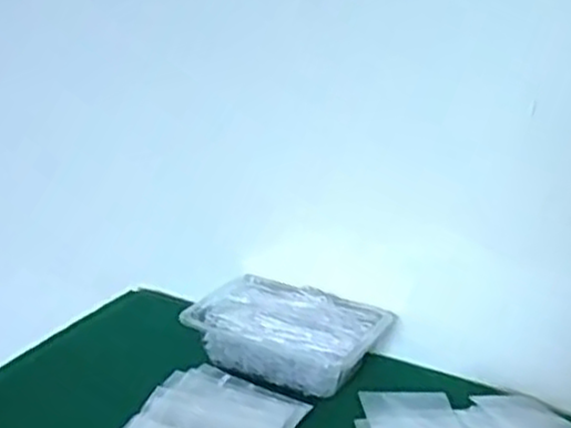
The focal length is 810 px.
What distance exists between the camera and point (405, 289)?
1092 millimetres

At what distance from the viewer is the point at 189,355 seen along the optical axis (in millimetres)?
831

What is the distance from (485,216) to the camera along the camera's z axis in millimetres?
1032

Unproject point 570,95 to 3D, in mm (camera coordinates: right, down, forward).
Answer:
(343, -142, 976)

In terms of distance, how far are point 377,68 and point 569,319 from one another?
15.46 inches

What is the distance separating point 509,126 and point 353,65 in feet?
0.70

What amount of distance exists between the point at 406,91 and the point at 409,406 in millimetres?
454

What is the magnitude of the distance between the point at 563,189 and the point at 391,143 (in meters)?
0.22

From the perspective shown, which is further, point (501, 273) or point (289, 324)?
point (501, 273)

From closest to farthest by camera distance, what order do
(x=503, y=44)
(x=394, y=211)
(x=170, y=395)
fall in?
(x=170, y=395) < (x=503, y=44) < (x=394, y=211)

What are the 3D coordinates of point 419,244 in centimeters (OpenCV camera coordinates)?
(17.9, 4.1, 107.9)

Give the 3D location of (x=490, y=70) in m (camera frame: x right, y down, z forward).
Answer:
(0.253, -0.177, 1.000)

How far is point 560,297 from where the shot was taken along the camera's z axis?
993 millimetres

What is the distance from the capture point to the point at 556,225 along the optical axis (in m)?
0.99

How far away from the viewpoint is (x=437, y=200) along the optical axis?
105.9 cm

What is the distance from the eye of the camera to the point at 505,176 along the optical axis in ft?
3.33

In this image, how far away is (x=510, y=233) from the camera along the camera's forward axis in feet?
3.35

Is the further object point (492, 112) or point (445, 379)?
point (492, 112)

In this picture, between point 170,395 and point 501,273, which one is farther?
point 501,273

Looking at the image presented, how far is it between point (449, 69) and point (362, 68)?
0.11 metres

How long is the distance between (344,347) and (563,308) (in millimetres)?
387

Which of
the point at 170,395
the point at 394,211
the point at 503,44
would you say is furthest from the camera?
the point at 394,211

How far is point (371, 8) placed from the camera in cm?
101.5
